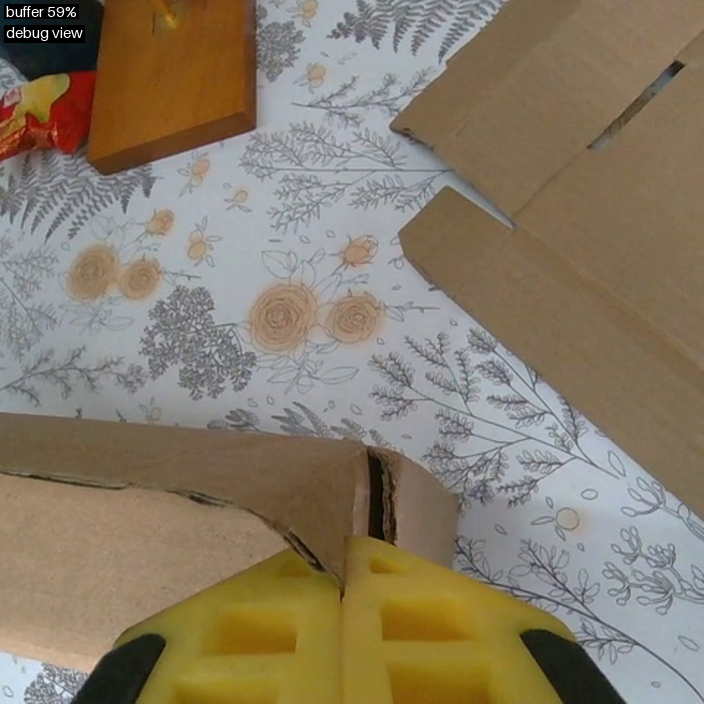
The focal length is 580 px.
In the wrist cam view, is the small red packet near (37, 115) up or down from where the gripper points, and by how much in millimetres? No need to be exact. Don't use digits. up: fifty-four millimetres
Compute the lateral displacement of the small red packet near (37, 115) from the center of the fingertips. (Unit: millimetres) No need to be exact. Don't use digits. left: two hundred five millimetres
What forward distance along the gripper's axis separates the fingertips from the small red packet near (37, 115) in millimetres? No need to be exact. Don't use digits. three hundred sixty millimetres
